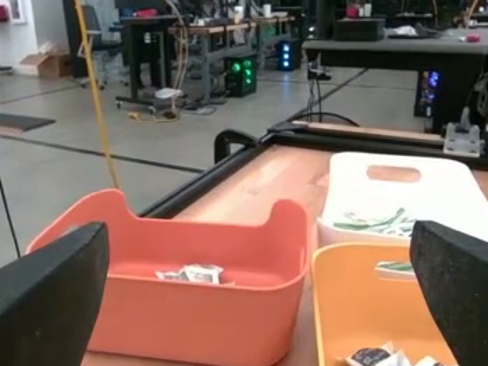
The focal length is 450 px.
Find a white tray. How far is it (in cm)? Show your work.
Position in the image: (442, 196)
Edges: (327, 199), (485, 199)
Apparent size = 485 - 327 = 158 px
True size: about 14.6 cm
Distance from the camera = focal length * true size / apparent size = 450 * 14.6 / 158 = 41.6 cm
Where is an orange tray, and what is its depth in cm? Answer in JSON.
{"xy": [171, 320], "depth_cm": 30.0}
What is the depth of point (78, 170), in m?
2.614
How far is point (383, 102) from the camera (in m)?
3.780
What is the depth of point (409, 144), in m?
0.797
